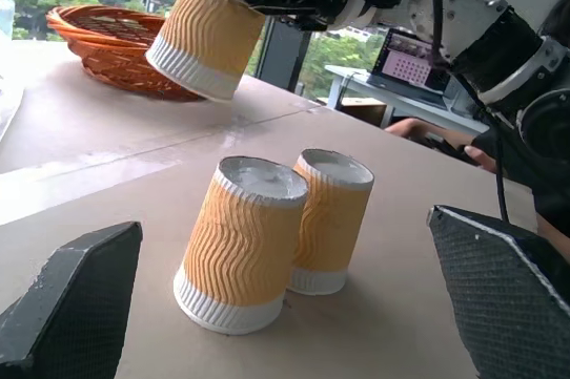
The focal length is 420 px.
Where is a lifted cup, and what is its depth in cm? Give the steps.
Position in the image: (203, 20)
Edges: (176, 0), (254, 44)
Apparent span = √((254 - 176)² + (44 - 0)²) = 90 px
Actual span ≈ 6.7 cm
Distance from the camera = focal length · actual span / apparent span = 420 · 6.7 / 90 = 31.3 cm
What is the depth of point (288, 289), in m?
0.278
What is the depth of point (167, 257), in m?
0.268
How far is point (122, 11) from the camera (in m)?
0.547
